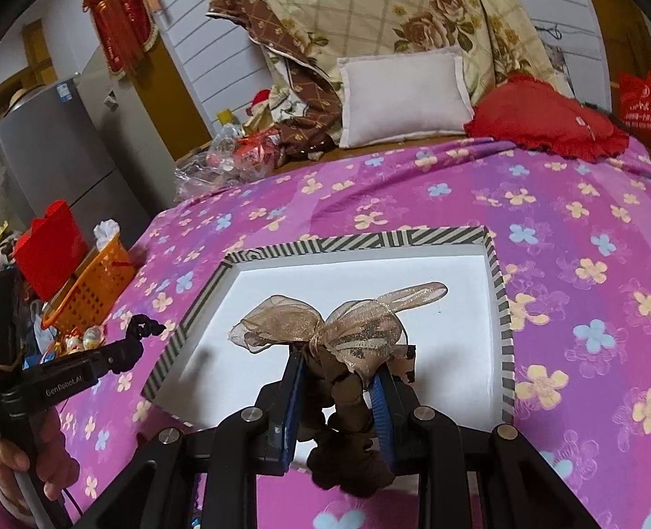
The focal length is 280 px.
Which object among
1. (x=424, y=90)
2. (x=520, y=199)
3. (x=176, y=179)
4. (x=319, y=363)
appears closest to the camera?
(x=319, y=363)

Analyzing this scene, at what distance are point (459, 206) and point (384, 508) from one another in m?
0.349

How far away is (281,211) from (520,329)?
43.7 cm

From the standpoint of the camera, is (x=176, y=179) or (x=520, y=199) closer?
(x=520, y=199)

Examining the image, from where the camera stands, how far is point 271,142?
2.893ft

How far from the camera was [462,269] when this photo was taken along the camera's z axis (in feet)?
0.828

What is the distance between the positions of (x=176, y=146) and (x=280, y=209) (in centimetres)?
117.3

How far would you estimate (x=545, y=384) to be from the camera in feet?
0.465

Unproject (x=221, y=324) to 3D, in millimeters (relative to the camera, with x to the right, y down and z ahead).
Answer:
(-130, 73, 323)

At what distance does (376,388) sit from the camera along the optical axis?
3.64 inches

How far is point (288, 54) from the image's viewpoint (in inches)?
27.13

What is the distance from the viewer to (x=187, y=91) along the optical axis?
1026mm

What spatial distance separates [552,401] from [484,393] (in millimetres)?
57

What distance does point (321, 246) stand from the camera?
31.8 cm

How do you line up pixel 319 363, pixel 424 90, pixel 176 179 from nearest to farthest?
pixel 319 363
pixel 424 90
pixel 176 179

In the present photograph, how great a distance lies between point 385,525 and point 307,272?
10.86 inches

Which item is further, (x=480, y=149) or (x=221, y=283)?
(x=480, y=149)

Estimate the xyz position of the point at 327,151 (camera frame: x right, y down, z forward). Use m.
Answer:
(0.005, -0.363, 0.842)

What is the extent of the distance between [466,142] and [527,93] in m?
0.286

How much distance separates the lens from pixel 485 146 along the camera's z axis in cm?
42.1

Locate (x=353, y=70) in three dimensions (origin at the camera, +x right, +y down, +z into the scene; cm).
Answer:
(9.0, -67.3, 78.3)

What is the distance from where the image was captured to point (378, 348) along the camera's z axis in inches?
4.16

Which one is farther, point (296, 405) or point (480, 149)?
point (480, 149)
